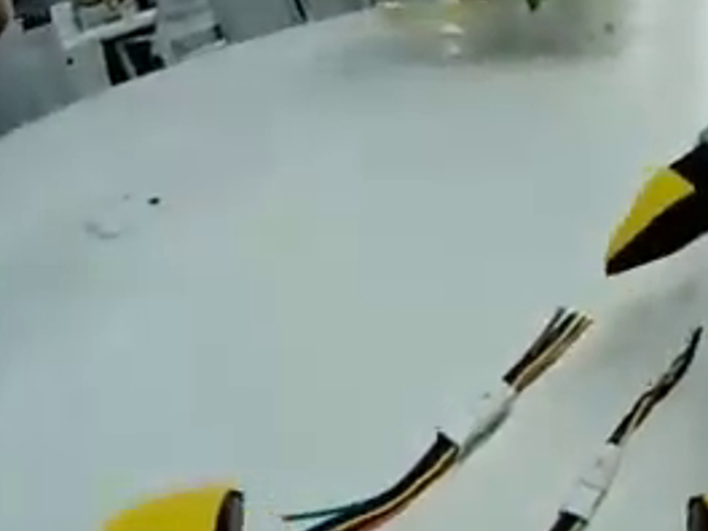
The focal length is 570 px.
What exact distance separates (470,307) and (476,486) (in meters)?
0.10

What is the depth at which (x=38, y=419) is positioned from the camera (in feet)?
0.81

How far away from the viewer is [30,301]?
1.134ft

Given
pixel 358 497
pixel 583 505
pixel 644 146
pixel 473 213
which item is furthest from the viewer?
pixel 644 146

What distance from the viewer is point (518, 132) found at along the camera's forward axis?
1.494 feet

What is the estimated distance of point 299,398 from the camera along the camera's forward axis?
0.782 ft

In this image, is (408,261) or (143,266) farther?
(143,266)

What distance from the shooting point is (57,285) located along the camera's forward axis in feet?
1.18

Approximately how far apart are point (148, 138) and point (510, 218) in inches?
17.80

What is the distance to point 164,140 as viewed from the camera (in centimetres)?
59.2

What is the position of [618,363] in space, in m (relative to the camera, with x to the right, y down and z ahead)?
(0.110, 0.043, 0.218)

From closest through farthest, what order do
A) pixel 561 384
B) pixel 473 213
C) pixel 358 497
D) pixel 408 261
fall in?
1. pixel 358 497
2. pixel 561 384
3. pixel 408 261
4. pixel 473 213

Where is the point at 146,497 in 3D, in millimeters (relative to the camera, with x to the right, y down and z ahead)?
(-87, 91, 203)

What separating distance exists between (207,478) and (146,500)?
0.03 meters

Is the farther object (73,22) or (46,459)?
(73,22)

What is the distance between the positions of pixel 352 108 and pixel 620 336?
416 millimetres

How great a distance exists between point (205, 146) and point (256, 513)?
42.6 cm

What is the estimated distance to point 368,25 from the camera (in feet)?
3.54

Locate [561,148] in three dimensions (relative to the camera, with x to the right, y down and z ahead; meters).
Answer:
(0.160, -0.091, 0.414)

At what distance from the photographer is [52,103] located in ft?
3.00

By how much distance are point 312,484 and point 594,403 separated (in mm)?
113

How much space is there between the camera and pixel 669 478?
0.544 ft

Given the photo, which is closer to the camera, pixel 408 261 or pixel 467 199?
pixel 408 261
